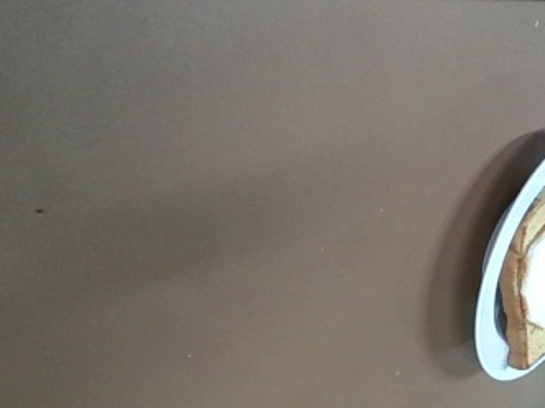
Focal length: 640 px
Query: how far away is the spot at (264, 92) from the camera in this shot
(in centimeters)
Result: approx. 31.0 cm
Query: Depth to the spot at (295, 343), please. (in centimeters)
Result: approx. 37.8 cm
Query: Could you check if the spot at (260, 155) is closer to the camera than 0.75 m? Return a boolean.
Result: true
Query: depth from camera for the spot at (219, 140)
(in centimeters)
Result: approx. 30.2 cm
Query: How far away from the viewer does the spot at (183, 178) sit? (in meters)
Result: approx. 0.296 m
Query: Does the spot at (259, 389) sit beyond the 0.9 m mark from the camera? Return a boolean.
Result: false
